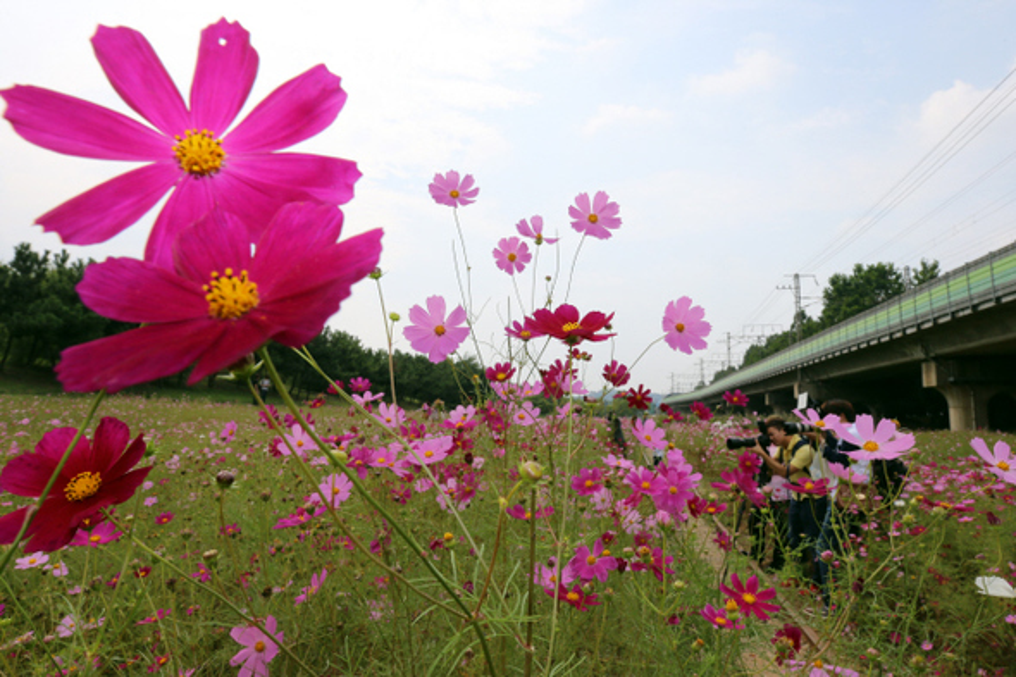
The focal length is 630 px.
Seen from the camera, the green stem seen at (381, 510) lies at a depth of 15 centimetres.
From the look of it, pixel (162, 174) is 15 centimetres from the camera.
The range from the camera to the pink cosmos flower seen at (219, 297) is 15 centimetres.
In this image, the depth of pixel (302, 221) is roughly 15 centimetres.
The depth at pixel (276, 130) is 16 centimetres.
